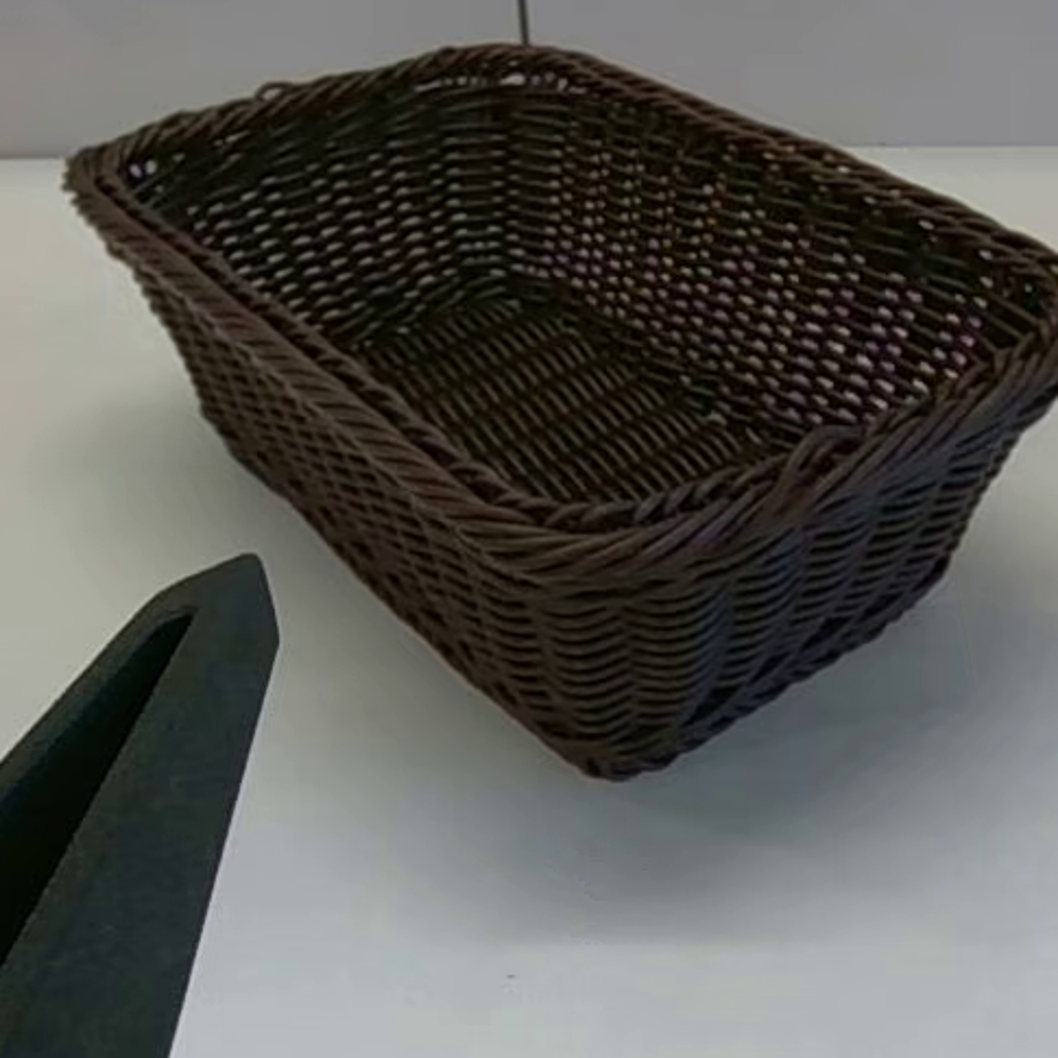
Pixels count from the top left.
Quick one: depth of the dark brown basket? (in m)

The depth is 0.526 metres.

Hey, how wide's the dark brown basket? (in m)

Around 0.196 metres, I'd say.

